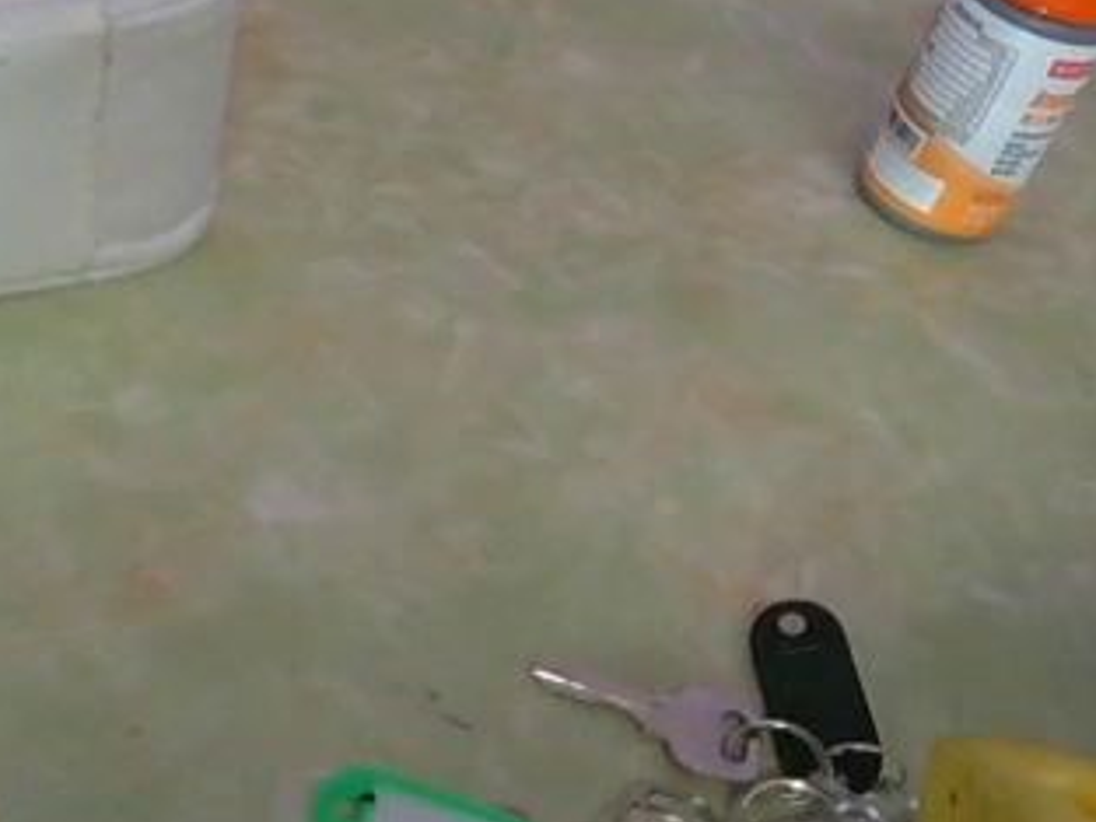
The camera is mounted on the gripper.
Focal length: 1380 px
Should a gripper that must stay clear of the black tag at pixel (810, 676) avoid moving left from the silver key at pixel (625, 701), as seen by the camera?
no
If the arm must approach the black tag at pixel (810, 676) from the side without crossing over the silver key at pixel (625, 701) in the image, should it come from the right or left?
right
